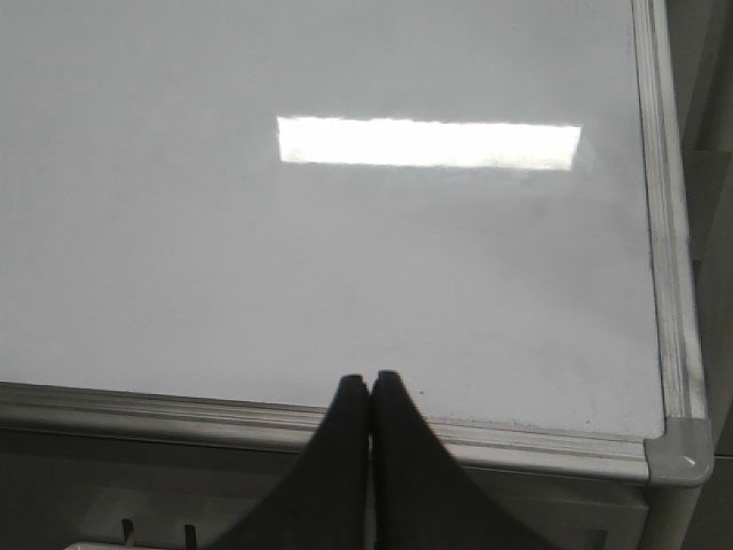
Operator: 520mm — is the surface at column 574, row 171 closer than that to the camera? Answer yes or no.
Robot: Yes
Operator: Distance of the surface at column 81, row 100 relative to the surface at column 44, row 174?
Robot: approx 49mm
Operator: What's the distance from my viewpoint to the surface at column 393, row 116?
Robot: That's 322mm.
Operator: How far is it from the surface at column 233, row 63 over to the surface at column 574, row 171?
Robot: 206mm or so.
